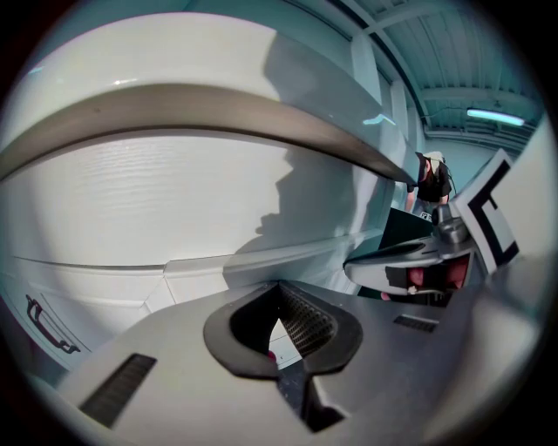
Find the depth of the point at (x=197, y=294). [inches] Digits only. 3.7
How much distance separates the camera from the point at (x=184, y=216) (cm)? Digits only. 7.4
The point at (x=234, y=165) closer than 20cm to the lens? Yep
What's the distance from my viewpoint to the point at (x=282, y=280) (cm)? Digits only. 10.5
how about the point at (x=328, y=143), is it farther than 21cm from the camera Nope
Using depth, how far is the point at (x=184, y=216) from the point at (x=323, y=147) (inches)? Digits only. 5.0
